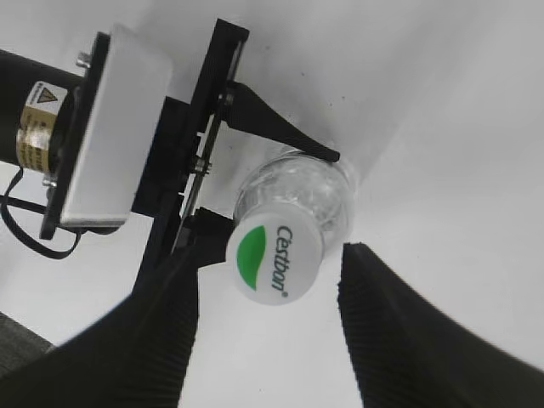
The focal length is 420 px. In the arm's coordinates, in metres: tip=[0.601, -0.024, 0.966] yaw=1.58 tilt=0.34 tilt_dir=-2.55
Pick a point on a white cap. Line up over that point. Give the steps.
White cap: at (274, 250)
Where the gripper would land: (276, 263)
Offset right in the image ≈ 0.000 m
Offset up in the image ≈ 0.004 m
Image right, in the arm's axes = (cos(yaw), sin(yaw)) = (cos(1.58), sin(1.58)) = (-0.009, 1.000)
Image up, in the arm's axes = (-sin(yaw), cos(yaw)) = (-1.000, -0.009)
Move = offset right × image right + offset up × image up = 0.000 × (-0.009, 1.000) + 0.004 × (-1.000, -0.009) = (-0.004, 0.000) m
Goal = tip + move = (0.601, -0.024) + (-0.004, 0.000) = (0.597, -0.024) m
Distance to move = √((-0.004)² + 0.000²) = 0.004 m
Lined up already (within 0.02 m)? 0.004 < 0.02, so yes
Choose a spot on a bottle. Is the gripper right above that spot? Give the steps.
Bottle: at (293, 212)
Where the gripper would land: (276, 263)
Offset right in the image ≈ 0.005 m
Offset up in the image ≈ 0.015 m
Image right, in the arm's axes = (cos(yaw), sin(yaw)) = (cos(1.58), sin(1.58)) = (-0.009, 1.000)
Image up, in the arm's axes = (-sin(yaw), cos(yaw)) = (-1.000, -0.009)
Move = offset right × image right + offset up × image up = 0.005 × (-0.009, 1.000) + 0.015 × (-1.000, -0.009) = (-0.015, 0.005) m
Goal = tip + move = (0.601, -0.024) + (-0.015, 0.005) = (0.586, -0.019) m
Distance to move = √((-0.015)² + 0.005²) = 0.016 m
Lined up (within 0.02 m)? 0.016 < 0.02, so yes
